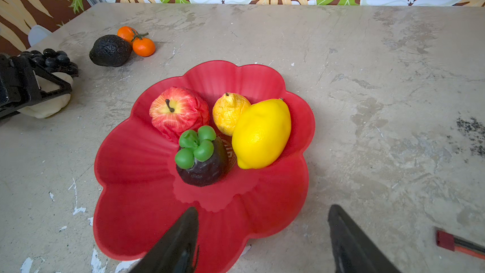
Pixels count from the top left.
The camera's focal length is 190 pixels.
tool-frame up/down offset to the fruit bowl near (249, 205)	Down by 0.094 m.
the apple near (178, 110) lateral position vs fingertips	Left by 0.099 m.
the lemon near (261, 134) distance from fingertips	0.112 m.
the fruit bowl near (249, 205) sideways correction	Left by 0.011 m.
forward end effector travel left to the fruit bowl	0.080 m.
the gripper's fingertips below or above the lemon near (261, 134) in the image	Below.
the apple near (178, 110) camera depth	0.231 m.
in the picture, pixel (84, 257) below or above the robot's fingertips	Below.
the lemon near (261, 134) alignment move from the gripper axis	Right by 0.002 m; down by 0.027 m.
